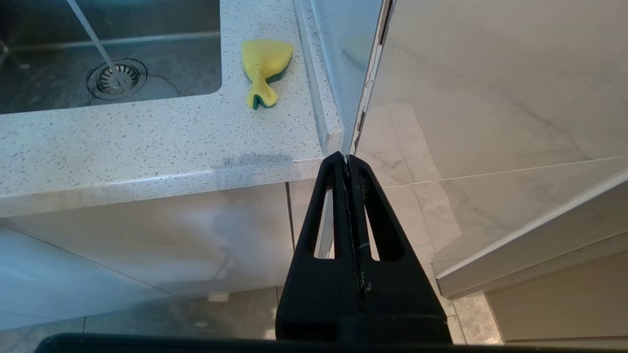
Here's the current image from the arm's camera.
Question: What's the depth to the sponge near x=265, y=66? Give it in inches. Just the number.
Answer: 13.8

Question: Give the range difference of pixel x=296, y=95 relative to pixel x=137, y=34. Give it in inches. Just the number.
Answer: -12.8

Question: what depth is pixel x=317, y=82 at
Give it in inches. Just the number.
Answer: 12.7

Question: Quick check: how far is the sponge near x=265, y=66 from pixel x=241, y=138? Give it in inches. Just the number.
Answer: 3.5

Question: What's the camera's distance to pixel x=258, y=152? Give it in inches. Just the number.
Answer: 12.7

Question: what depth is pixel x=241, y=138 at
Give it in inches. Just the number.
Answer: 12.9

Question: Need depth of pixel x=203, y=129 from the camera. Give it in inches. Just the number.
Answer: 13.0

